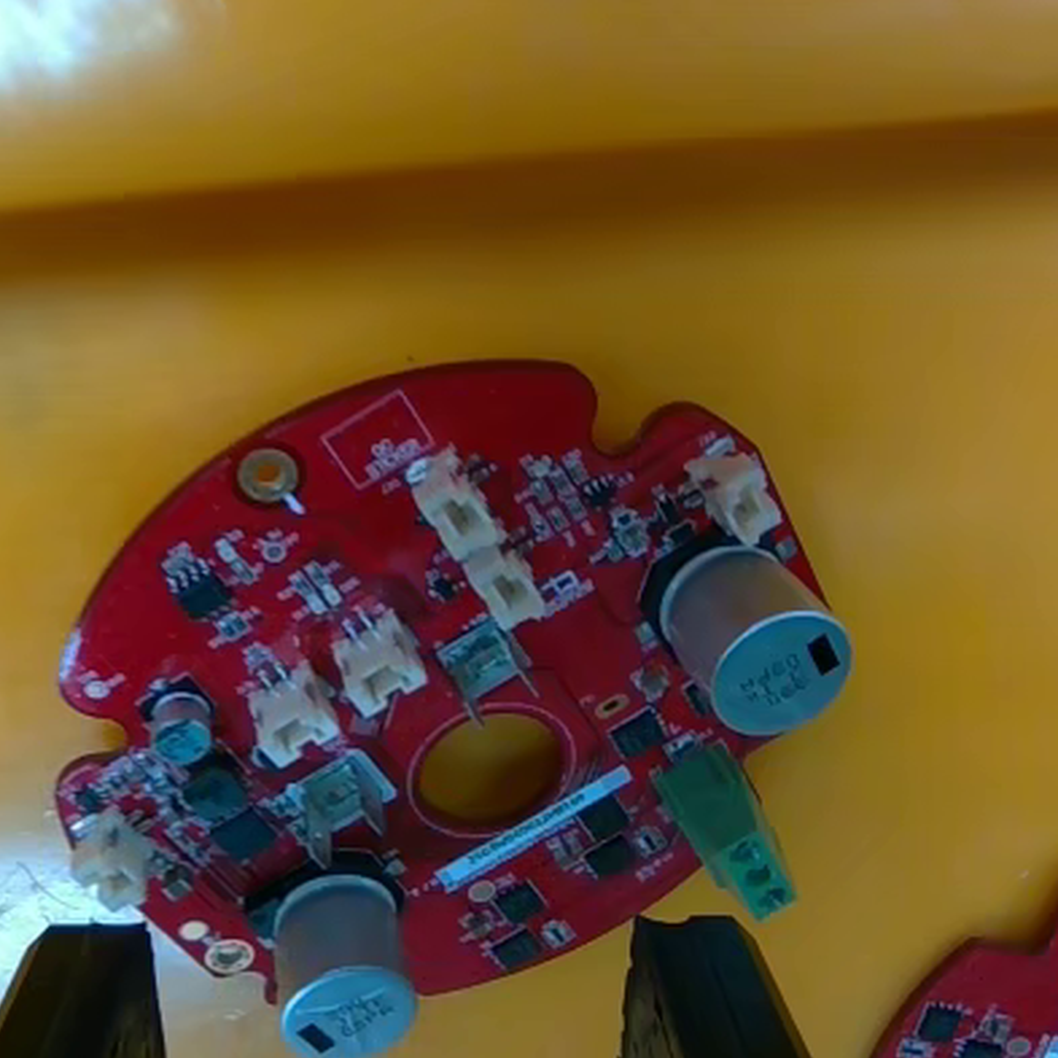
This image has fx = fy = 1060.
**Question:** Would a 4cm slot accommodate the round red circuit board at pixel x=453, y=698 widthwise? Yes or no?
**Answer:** No.

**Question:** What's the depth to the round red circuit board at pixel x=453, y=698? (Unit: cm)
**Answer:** Roughly 12cm.

